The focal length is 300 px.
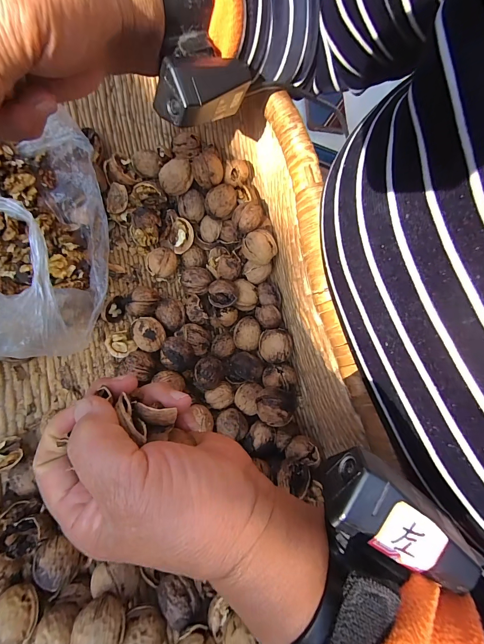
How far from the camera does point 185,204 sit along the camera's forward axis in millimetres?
320

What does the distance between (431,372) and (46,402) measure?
0.983ft

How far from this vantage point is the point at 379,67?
0.250m

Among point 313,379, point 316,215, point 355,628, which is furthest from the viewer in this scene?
point 313,379

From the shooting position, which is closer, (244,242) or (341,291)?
(341,291)

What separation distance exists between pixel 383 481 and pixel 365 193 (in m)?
0.149

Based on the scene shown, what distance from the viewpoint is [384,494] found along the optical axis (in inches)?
5.27

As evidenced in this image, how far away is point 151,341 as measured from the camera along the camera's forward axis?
28.6cm

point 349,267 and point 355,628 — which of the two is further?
point 349,267

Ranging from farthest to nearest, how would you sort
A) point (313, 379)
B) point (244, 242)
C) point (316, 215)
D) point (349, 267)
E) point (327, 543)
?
1. point (244, 242)
2. point (313, 379)
3. point (316, 215)
4. point (349, 267)
5. point (327, 543)

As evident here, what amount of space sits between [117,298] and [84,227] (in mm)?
76

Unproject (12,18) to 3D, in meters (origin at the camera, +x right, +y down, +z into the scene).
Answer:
(-0.092, -0.121, 0.113)

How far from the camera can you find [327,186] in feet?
0.702

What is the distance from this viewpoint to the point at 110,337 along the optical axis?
287 mm

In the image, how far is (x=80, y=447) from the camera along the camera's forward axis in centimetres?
12.5

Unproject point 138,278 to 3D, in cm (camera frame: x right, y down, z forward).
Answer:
(-11.8, -4.8, 32.8)

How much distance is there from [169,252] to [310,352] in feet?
0.580

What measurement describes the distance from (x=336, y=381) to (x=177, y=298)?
0.626 feet

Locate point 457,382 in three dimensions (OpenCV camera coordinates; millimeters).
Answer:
(102, 29, 153)

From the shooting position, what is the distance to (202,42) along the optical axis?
0.195 meters

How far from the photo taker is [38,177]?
267 millimetres

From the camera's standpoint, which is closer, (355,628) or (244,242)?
(355,628)

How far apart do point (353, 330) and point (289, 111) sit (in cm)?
19.4
